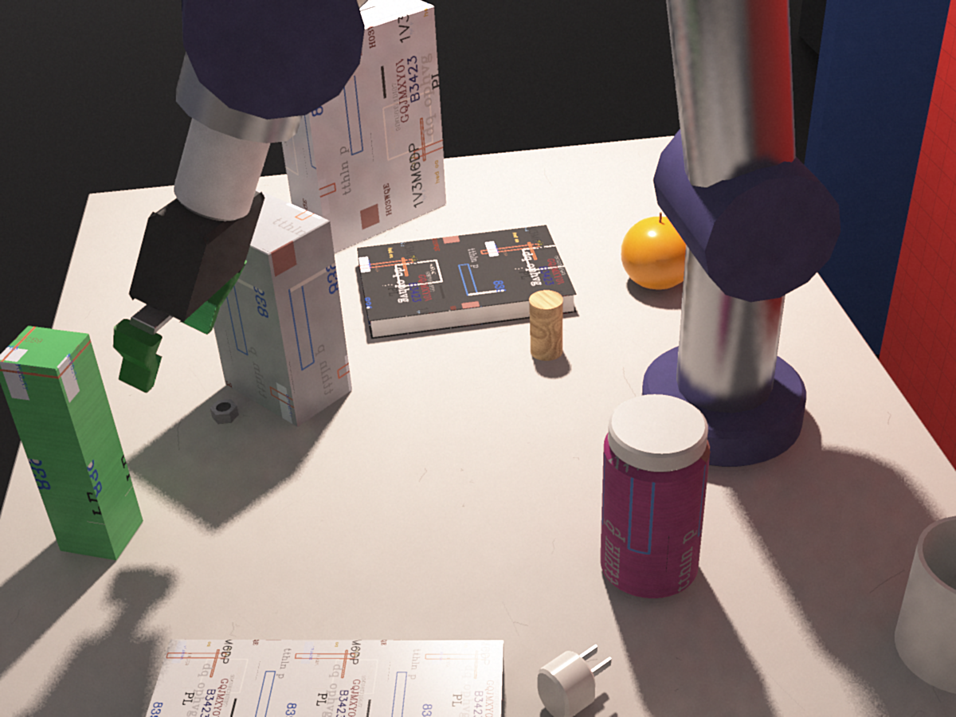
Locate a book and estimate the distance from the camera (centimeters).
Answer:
[460,280], 109.4 centimeters

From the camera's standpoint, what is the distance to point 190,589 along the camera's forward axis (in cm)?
82.3

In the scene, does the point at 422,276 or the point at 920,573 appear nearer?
the point at 920,573

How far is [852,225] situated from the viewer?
2306 millimetres

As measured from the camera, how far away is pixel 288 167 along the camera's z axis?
3.823 ft

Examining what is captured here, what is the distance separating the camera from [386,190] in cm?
119.0

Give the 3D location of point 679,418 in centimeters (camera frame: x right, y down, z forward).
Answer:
(12.8, 3.8, 74.7)

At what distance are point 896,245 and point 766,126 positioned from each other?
1718mm

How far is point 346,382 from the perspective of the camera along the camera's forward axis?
3.246 ft

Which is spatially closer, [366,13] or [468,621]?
[468,621]

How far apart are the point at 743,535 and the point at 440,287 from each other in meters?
0.384

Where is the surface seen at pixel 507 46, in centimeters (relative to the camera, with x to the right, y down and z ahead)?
(9.9, -106.1, 399.6)

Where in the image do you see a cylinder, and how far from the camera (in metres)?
(546, 325), 1.000 metres

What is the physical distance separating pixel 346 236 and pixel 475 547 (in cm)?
44.5

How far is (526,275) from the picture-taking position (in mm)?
1097

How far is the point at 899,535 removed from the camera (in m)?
0.837

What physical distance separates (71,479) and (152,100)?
3175 millimetres

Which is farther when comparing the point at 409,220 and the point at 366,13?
the point at 409,220

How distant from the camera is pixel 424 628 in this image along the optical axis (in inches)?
30.95
